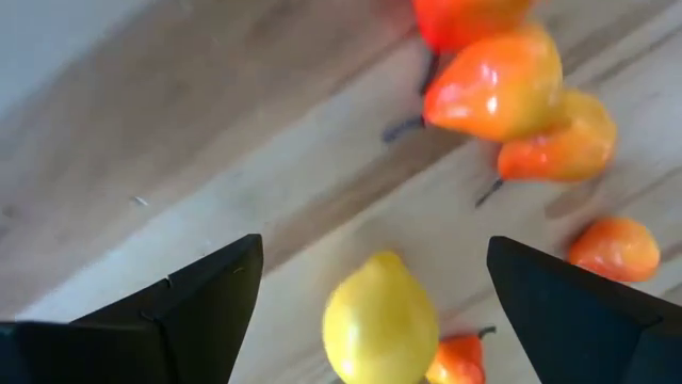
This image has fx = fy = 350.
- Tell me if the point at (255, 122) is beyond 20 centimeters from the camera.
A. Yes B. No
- B.
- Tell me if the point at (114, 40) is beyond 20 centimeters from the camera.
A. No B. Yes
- A.
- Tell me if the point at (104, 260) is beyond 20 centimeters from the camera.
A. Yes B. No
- B.
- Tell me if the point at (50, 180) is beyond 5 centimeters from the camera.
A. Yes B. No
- A.
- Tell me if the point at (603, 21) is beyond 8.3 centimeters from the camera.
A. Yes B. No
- A.
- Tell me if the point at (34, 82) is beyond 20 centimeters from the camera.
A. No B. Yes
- A.
